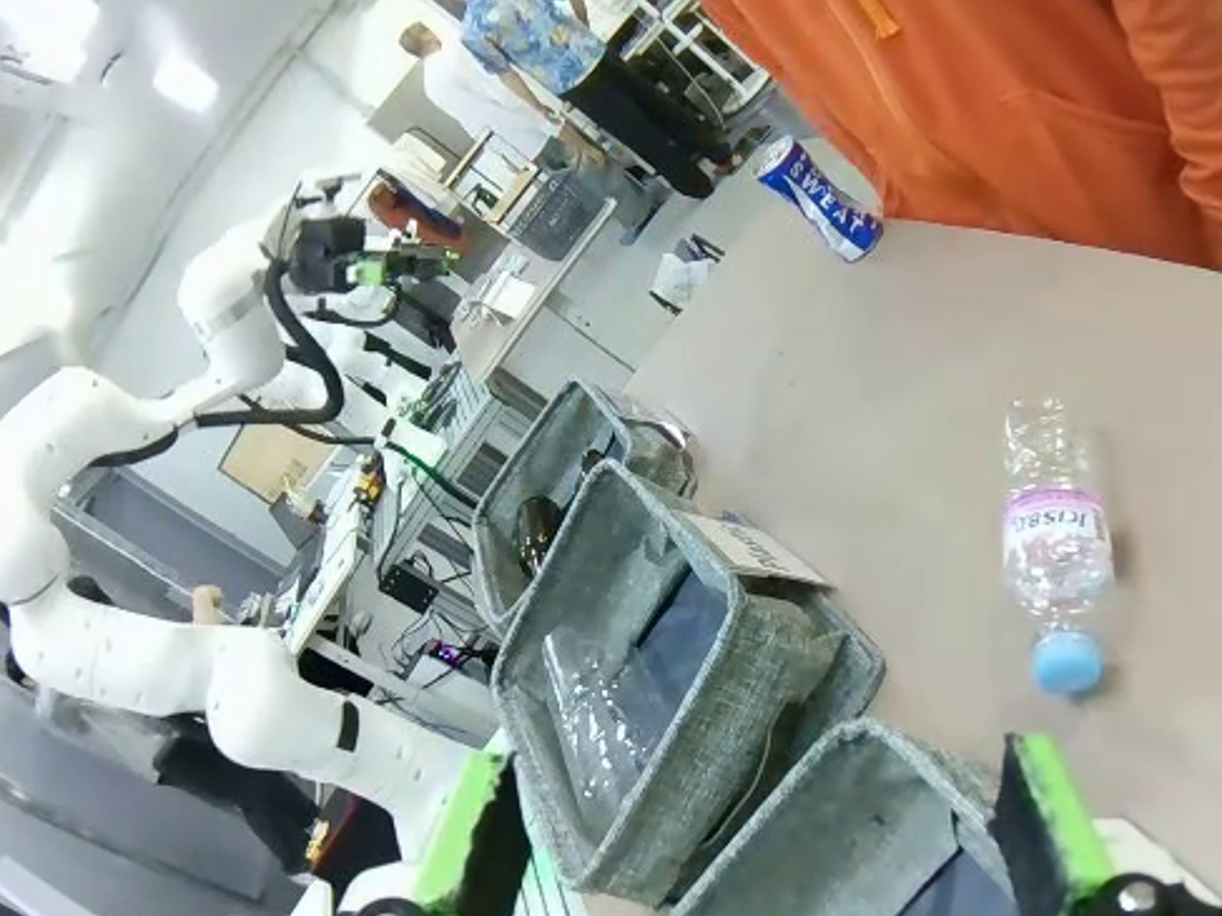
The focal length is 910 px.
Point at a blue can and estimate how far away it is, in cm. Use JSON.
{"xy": [816, 199], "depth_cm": 80.6}
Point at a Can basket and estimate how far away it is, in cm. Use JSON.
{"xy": [769, 849], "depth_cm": 41.4}
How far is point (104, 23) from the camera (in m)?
2.52
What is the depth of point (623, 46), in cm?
450.5
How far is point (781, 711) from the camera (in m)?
0.51
